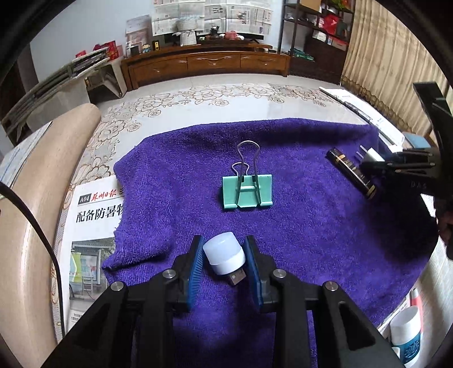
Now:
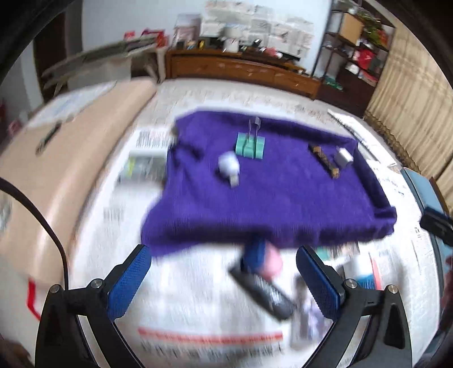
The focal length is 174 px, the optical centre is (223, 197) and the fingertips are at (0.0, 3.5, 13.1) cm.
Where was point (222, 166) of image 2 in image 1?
[212, 254]
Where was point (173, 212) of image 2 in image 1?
out of view
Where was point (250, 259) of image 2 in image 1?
out of view
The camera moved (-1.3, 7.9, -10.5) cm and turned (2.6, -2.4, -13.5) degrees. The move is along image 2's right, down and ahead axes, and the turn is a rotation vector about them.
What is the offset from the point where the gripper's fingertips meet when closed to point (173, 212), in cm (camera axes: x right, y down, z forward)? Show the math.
Same point in image 1: out of view, so can't triangulate
Depth: about 14.7 cm
Right of the camera: about -4.4 cm
Down from the camera: about 1.3 cm
Offset = (right, down, depth) - fingertips = (-4.4, 1.3, 14.7) - (0.0, 3.5, 13.1) = (-4.4, -2.2, 1.6) cm
If I closed now, would that point be between the fingertips? no
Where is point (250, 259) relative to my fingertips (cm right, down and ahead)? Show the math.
Same point in image 1: out of view, so can't triangulate
Depth: about 14.1 cm
Right of the camera: about 2.3 cm
Down from the camera: about 5.3 cm
Offset = (right, down, depth) - fingertips = (2.3, 5.3, 14.1) - (0.0, 3.5, 13.1) = (2.3, 1.8, 1.0) cm
If I closed now, would that point be between the fingertips? no
